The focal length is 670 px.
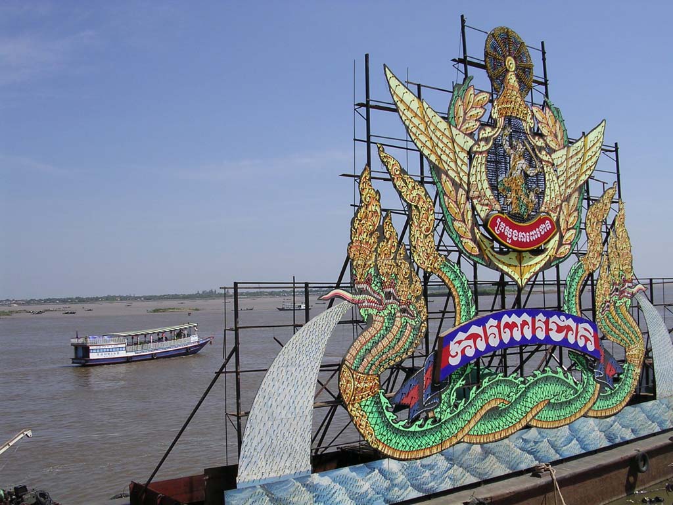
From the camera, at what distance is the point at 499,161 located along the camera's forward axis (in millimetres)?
12789

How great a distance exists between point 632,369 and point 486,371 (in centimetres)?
489

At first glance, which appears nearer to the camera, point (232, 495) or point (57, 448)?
point (232, 495)

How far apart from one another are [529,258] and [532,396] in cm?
262

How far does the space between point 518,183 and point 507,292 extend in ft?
9.16

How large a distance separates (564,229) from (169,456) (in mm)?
12774

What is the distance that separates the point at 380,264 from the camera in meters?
10.8

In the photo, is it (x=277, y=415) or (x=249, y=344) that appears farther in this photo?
(x=249, y=344)

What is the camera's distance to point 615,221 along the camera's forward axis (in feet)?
50.8

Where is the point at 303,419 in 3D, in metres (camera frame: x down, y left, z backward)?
(2.44, 0.47, -9.80)

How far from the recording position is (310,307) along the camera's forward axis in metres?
11.2

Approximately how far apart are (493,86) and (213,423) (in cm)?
1532

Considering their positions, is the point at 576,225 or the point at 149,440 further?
the point at 149,440

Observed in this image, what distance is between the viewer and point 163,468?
18.4 m

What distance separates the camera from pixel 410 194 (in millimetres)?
11414

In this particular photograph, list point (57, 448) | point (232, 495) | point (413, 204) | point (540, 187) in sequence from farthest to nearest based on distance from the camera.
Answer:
point (57, 448) → point (540, 187) → point (413, 204) → point (232, 495)

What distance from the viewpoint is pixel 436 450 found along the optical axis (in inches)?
442

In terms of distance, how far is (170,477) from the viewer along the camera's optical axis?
57.6ft

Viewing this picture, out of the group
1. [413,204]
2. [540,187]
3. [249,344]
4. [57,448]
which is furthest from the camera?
[249,344]

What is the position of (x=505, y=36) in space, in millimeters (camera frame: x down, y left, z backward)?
(-4334, -3384, -13492)

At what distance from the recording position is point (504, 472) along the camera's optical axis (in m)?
12.4

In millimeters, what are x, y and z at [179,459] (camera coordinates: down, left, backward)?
(5887, 4464, -19141)

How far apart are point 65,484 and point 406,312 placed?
11.6 metres
